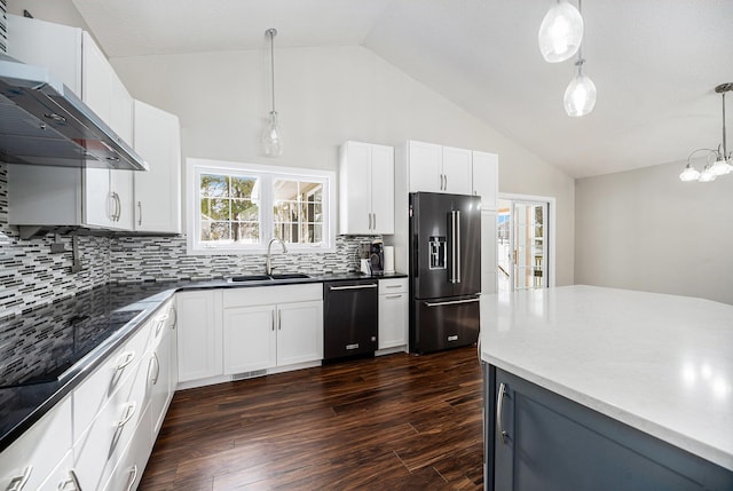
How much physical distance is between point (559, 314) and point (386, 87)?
138 inches

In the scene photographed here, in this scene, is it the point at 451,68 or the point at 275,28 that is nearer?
the point at 275,28

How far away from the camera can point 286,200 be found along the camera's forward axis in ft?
11.8

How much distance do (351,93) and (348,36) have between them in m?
0.58

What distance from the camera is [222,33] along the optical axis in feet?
9.66

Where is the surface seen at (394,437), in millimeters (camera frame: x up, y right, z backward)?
(-1204, 176, -1991)

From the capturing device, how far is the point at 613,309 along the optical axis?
5.34ft

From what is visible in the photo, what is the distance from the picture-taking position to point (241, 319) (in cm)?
278

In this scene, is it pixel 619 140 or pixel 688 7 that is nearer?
pixel 688 7

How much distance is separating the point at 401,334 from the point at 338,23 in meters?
3.34

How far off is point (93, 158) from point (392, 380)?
2.57 metres

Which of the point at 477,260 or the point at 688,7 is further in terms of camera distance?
the point at 477,260

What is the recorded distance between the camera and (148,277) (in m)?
2.93

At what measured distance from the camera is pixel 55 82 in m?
0.84

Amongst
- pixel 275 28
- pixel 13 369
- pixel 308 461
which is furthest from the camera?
pixel 275 28

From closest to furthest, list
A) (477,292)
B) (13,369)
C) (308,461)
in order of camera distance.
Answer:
1. (13,369)
2. (308,461)
3. (477,292)

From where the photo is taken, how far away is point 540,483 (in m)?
0.89

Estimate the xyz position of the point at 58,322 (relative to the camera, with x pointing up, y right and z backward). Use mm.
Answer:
(-339, -1359, -1406)

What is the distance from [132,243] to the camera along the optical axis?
2885 mm

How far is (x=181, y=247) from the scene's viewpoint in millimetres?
3061

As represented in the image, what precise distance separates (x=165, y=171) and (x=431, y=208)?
251 centimetres

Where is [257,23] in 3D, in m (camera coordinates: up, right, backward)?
(2.03, -1.00, -2.91)

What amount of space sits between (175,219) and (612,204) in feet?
19.7
